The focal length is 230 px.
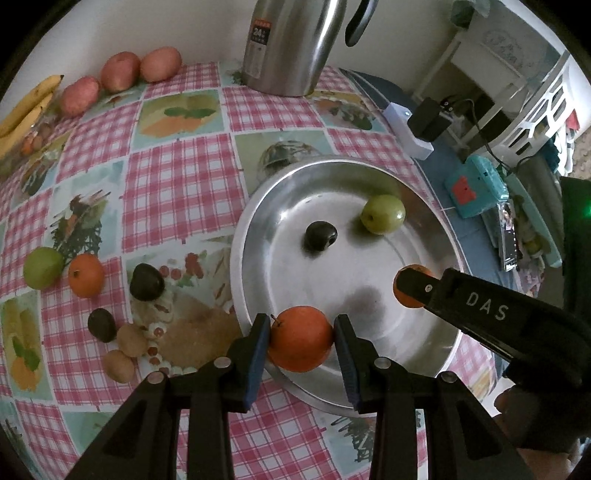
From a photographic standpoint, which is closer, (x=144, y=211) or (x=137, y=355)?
(x=137, y=355)

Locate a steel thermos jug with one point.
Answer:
(292,44)

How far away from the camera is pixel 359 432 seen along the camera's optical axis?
15.5cm

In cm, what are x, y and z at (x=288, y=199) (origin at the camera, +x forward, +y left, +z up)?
(19.9, 1.0, 5.4)

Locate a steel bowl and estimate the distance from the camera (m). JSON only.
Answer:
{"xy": [259, 222], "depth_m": 0.173}

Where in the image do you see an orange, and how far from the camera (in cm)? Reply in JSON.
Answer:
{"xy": [300, 339], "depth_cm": 11.4}

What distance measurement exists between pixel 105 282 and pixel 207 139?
0.18 meters

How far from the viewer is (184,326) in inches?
6.13

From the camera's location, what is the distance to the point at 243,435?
13.6cm

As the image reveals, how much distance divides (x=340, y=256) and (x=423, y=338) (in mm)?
124

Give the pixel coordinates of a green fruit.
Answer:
(43, 268)

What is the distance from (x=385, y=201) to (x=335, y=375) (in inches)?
6.49

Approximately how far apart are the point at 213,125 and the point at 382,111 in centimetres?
30.7

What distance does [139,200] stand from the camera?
175 millimetres

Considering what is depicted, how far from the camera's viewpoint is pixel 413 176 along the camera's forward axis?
11.34 inches

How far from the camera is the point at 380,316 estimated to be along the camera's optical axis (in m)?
0.20

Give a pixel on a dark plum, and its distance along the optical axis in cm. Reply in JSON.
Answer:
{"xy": [320, 235], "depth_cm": 19.1}

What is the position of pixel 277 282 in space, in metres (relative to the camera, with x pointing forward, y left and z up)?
(0.186, 0.018, -0.019)

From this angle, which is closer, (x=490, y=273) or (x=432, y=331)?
(x=432, y=331)

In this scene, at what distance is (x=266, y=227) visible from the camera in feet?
0.60

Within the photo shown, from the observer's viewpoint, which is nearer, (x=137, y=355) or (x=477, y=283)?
(x=477, y=283)

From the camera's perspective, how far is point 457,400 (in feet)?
0.16
